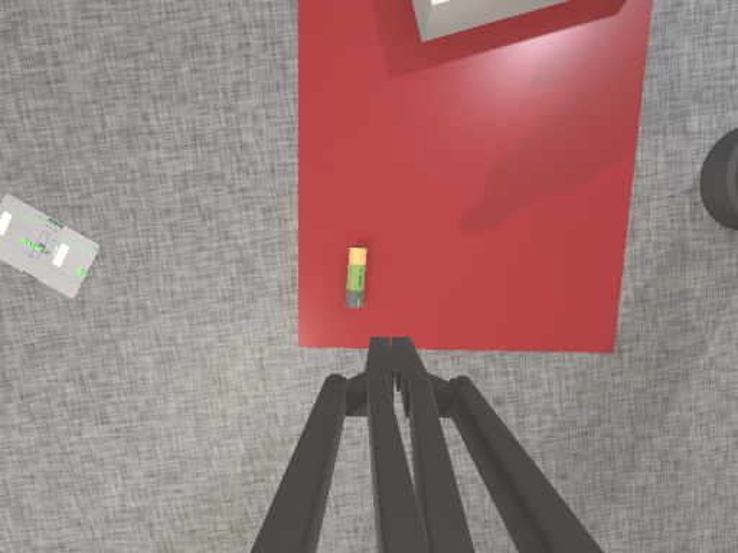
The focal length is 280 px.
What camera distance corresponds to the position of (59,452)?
26.0 cm

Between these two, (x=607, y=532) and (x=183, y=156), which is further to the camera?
(x=607, y=532)

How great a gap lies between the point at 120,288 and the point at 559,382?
0.40m

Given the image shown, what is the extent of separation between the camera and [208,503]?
10.50 inches

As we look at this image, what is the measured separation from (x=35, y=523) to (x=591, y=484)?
0.53 m

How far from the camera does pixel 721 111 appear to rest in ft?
0.78

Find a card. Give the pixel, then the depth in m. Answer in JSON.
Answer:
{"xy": [43, 246], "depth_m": 0.241}

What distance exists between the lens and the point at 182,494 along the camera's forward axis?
0.871 feet

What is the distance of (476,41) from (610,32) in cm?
10.9

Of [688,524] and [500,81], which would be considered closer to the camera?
[500,81]

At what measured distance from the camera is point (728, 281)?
0.829 feet

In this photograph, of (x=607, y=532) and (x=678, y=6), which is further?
(x=607, y=532)

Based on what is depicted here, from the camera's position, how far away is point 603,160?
24.0cm

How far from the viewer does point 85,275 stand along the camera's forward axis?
0.800 ft

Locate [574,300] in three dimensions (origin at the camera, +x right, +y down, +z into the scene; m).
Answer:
(0.182, 0.021, 0.251)

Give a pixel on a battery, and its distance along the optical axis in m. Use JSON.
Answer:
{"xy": [355, 277], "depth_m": 0.232}

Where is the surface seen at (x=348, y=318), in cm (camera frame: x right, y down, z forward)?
(-1.8, 3.7, 25.0)

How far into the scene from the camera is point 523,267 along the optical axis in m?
0.25

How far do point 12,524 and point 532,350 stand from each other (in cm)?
50.9
